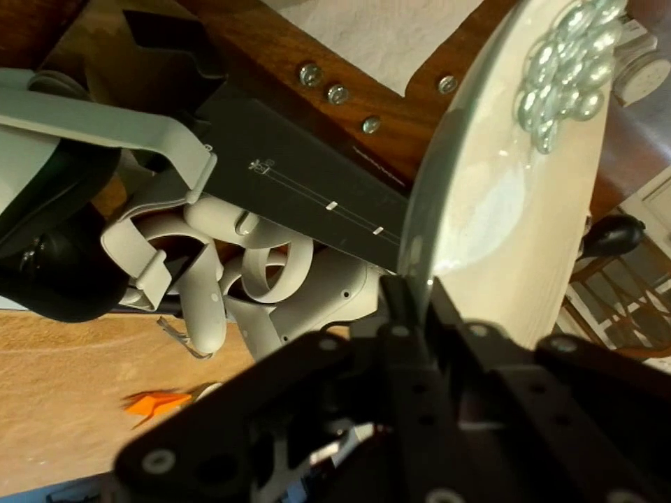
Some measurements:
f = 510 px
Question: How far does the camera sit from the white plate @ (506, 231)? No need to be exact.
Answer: 21 cm

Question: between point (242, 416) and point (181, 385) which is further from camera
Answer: point (181, 385)

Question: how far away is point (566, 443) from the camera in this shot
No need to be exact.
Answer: 8 cm

